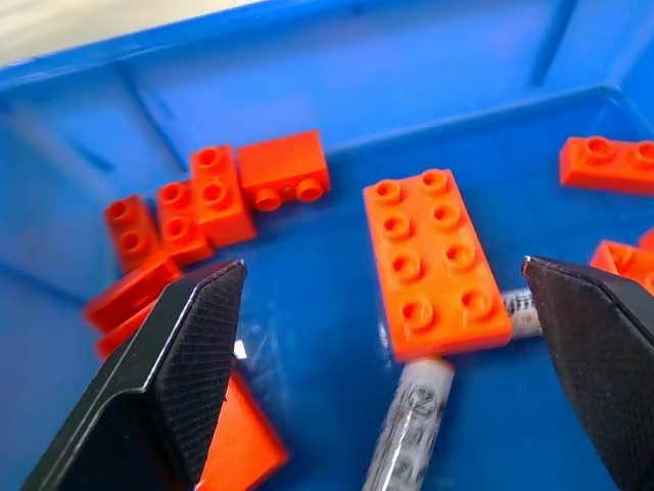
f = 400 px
Determine whether the orange brick seen at (434, 262) is wider than 20 mm.
(A) No
(B) Yes
(B) Yes
How far does the battery seen at (414, 428) sit from the orange brick seen at (434, 262)?
(A) 50 mm
(B) 8 mm
(C) 15 mm
(D) 27 mm
(A) 50 mm
